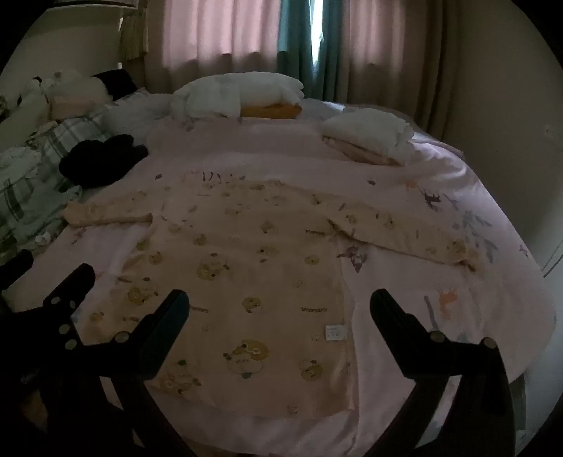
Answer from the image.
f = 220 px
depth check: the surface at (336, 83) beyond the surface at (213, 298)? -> yes
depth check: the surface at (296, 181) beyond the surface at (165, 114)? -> no
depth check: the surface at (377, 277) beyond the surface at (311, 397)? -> yes
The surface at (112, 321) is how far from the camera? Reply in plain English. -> The surface at (112, 321) appears at a camera distance of 210 millimetres.
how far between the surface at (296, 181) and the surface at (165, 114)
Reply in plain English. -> The estimated distance from the surface at (165, 114) to the surface at (296, 181) is 729 millimetres.
